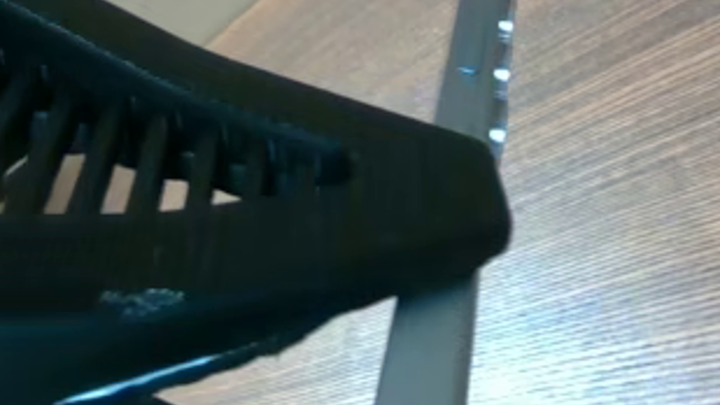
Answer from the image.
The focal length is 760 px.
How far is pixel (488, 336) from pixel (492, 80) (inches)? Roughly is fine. 9 in
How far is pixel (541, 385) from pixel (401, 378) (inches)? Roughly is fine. 9 in
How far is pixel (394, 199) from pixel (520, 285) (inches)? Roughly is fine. 9 in
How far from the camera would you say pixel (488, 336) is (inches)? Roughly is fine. That's 12 in.
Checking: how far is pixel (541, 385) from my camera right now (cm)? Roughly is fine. 27 cm from the camera.
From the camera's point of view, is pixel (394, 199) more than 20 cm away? no
